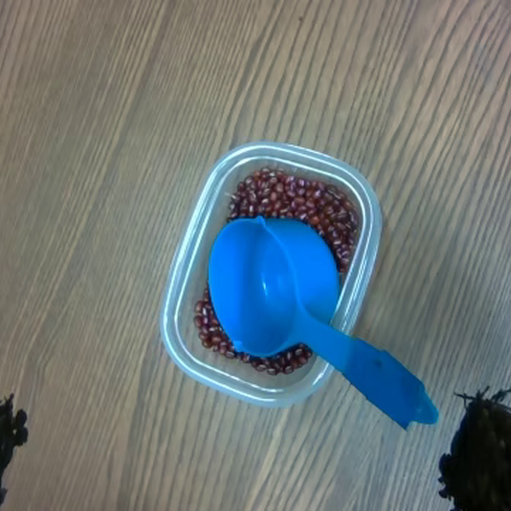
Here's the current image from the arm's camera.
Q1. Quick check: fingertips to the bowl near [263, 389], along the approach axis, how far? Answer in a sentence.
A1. The bowl near [263, 389] is 15.5 cm ahead.

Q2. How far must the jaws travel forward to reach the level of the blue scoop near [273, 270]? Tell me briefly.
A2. 20.3 cm more.

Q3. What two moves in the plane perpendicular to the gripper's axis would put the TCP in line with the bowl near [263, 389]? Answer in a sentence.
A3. Go 1.4 cm right and 12.7 cm down.

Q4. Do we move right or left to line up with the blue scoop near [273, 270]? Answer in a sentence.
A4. I'd say right.

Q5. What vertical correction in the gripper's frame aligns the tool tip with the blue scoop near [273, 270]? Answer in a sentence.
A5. Shift 6.7 cm down.

